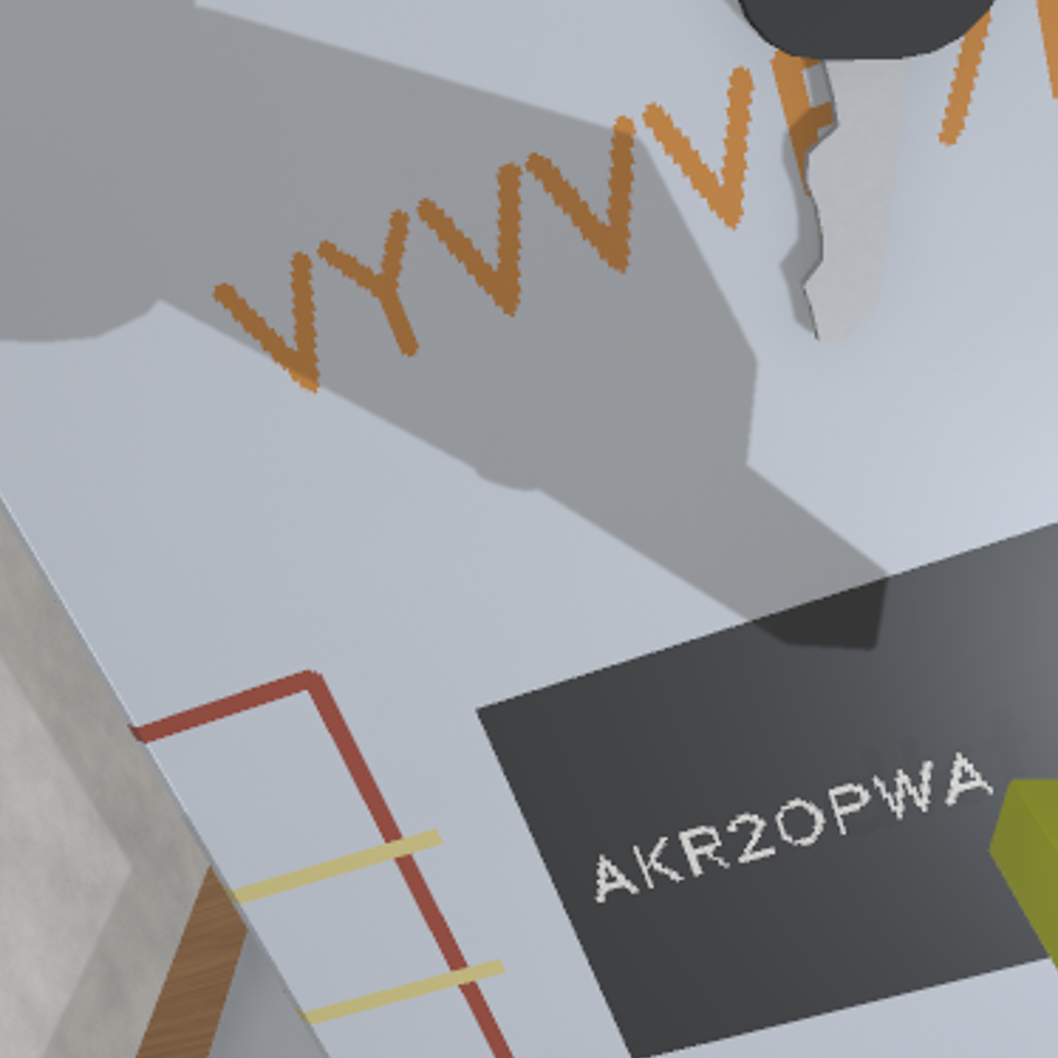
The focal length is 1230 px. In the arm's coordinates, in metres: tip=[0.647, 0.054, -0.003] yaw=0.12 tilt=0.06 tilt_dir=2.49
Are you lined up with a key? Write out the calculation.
Key: at (867, 103)
Going straight down, the gripper lands at: (462, 677)
Offset right in the picture ~ 0.035 m
Offset up in the picture ~ 0.061 m
Picture right, in the arm's axes = (cos(yaw), sin(yaw)) = (cos(0.12), sin(0.12)) = (0.993, 0.120)
Picture up, in the arm's axes = (-sin(yaw), cos(yaw)) = (-0.120, 0.993)
Move = offset right * picture right + offset up * picture up = 0.035 * (0.993, 0.120) + 0.061 * (-0.120, 0.993) = (0.027, 0.065) m
New position = tip + move = (0.647, 0.054) + (0.027, 0.065) = (0.674, 0.119) m
Length of the move = sqrt(0.027**2 + 0.065**2) = 0.070 m
Lined up (within 0.02 m)? 0.070 >= 0.02, so no
